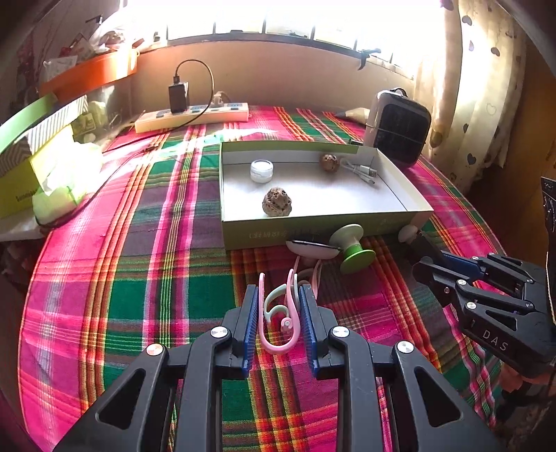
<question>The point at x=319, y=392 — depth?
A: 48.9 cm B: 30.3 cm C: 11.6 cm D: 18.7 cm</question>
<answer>C</answer>
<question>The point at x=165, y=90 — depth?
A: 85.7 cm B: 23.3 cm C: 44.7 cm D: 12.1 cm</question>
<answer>C</answer>
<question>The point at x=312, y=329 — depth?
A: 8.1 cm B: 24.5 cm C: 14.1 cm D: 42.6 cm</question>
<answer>A</answer>
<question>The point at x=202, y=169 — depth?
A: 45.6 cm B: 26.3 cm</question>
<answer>B</answer>
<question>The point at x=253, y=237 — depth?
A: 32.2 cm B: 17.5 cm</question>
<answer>B</answer>
